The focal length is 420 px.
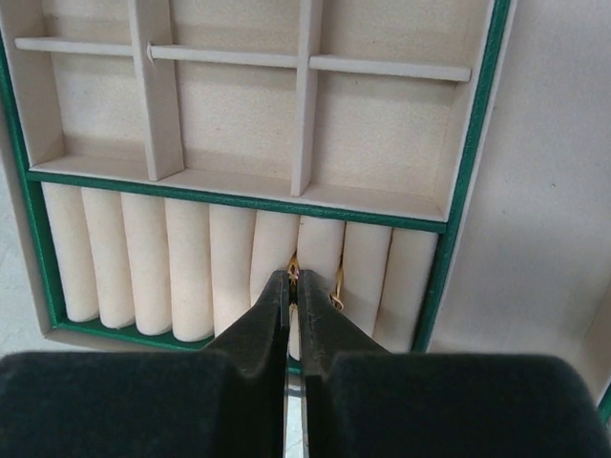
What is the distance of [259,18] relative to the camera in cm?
12.7

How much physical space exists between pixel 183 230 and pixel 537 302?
0.424ft

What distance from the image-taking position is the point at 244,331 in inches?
3.48

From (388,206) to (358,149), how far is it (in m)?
0.022

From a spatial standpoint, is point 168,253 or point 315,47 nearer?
point 315,47

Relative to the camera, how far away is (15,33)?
13.0 centimetres

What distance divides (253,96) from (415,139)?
0.054 metres

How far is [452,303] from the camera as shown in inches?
6.09

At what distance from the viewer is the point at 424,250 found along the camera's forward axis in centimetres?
13.2

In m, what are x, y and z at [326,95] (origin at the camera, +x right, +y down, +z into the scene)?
(0.007, -0.042, 0.132)

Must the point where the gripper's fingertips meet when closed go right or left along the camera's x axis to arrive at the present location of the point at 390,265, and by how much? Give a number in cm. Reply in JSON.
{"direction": "right", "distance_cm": 3.3}

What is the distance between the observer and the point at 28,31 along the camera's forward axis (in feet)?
0.438

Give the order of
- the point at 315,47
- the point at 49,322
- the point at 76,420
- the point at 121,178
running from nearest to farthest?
the point at 76,420, the point at 315,47, the point at 121,178, the point at 49,322

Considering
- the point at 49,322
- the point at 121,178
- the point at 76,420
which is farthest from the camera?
the point at 49,322

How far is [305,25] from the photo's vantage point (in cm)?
11.3

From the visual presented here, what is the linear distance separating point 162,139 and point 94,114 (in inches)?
1.36

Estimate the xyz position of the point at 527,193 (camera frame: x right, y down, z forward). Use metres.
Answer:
(0.072, -0.012, 0.136)

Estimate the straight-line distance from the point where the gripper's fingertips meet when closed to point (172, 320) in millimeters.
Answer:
55

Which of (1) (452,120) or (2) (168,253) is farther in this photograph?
(2) (168,253)

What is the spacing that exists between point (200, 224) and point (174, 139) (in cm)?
3.0

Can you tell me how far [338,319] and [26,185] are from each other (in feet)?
0.405

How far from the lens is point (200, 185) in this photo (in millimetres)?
138

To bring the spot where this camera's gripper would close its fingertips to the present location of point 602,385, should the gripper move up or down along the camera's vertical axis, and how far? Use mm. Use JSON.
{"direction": "down", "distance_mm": 36}

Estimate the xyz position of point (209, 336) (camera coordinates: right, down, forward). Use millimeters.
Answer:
(-39, 44, 167)

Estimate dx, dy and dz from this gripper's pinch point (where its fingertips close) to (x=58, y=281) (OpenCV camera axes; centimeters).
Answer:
(-9.6, 0.4, 1.6)

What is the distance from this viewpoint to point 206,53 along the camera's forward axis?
122 millimetres

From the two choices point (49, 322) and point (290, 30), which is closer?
point (290, 30)
